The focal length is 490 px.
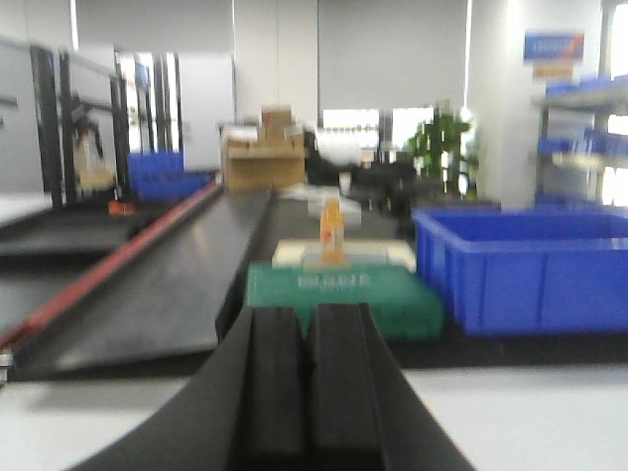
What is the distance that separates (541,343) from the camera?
867 millimetres

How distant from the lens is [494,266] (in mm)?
840

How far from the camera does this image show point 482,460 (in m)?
0.631

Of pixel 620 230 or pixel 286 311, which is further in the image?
pixel 620 230

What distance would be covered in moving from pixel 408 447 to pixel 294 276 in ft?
2.996

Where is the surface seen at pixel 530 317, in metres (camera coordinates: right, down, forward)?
(0.375, 0.142, 0.869)

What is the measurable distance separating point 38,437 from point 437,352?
611 millimetres

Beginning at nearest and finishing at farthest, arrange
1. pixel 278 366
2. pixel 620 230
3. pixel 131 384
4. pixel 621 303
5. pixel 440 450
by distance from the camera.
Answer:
pixel 440 450 → pixel 278 366 → pixel 131 384 → pixel 621 303 → pixel 620 230

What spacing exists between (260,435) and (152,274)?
1173mm

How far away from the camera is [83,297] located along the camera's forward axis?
0.970m

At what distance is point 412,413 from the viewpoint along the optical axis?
0.081 meters

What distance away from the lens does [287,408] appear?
3.29 inches

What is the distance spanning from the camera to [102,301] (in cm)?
100.3

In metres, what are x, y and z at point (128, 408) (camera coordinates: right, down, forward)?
(-0.276, 0.256, 0.739)

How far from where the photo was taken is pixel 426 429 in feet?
0.257

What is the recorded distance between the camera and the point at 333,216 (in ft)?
4.265

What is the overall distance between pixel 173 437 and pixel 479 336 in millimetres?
875

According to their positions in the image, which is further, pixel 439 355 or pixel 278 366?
pixel 439 355

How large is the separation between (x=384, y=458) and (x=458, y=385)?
2.550ft

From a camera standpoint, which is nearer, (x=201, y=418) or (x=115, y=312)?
(x=201, y=418)

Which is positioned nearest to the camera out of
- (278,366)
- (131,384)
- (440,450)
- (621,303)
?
(440,450)

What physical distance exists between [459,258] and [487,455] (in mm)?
326

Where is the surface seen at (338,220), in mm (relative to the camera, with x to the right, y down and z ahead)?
(66, -40, 1306)
